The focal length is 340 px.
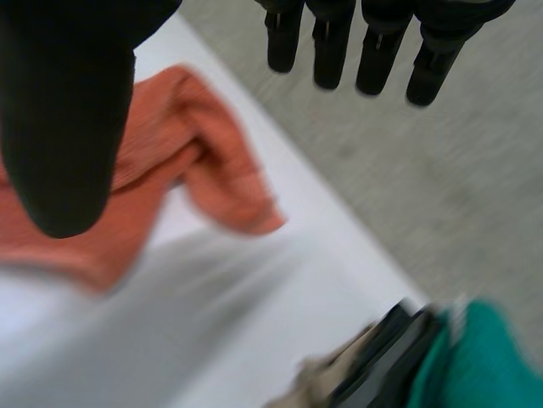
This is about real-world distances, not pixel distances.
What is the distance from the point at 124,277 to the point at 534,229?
1.863ft

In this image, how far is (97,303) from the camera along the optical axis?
8.43 inches

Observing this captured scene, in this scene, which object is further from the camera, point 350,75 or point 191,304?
point 350,75

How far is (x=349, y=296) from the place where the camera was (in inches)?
16.53

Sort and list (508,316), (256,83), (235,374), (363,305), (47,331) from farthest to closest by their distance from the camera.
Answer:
(256,83) > (508,316) > (363,305) > (235,374) > (47,331)

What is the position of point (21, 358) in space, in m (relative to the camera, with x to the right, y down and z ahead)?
(-0.128, 0.082, 0.172)

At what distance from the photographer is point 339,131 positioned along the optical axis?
2.021 ft

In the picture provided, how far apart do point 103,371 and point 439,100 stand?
0.561 m

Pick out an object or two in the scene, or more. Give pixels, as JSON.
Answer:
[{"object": "orange towel", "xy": [178, 153]}]

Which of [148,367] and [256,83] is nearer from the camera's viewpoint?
[148,367]

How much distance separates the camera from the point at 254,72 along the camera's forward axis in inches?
26.70

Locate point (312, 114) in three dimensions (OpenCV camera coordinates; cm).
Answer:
(8.4, -16.5, 63.5)

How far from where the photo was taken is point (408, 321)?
29.1 cm

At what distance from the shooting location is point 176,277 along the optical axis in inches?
10.52

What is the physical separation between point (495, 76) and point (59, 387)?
61.2 cm

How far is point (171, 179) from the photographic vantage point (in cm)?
32.6

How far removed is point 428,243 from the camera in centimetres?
57.6

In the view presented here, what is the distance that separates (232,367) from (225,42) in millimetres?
644
